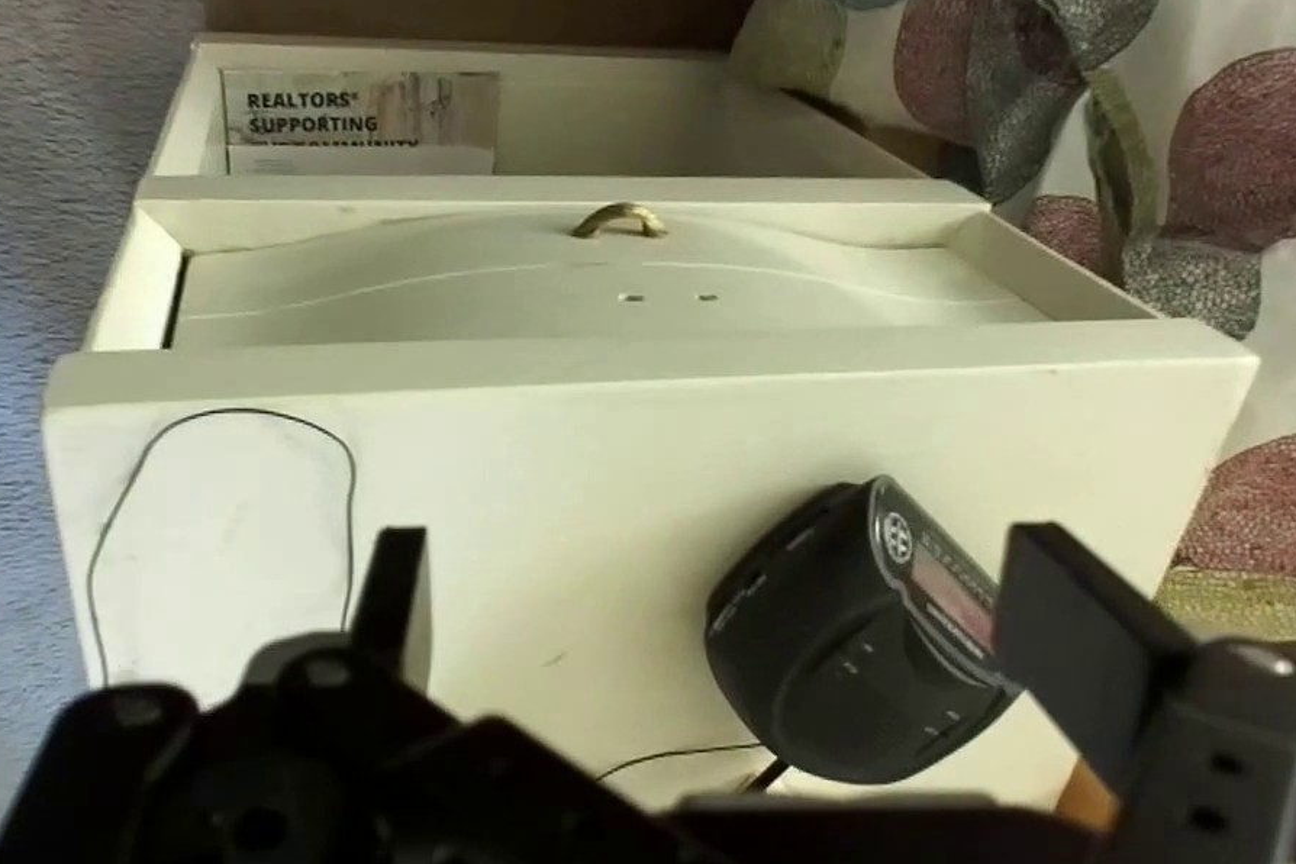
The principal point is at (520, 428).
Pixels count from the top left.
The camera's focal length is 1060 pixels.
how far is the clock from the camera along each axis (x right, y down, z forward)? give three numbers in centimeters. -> (12.1, 8.1, 39.2)
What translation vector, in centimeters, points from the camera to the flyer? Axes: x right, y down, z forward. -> (-14.1, -27.3, 91.3)
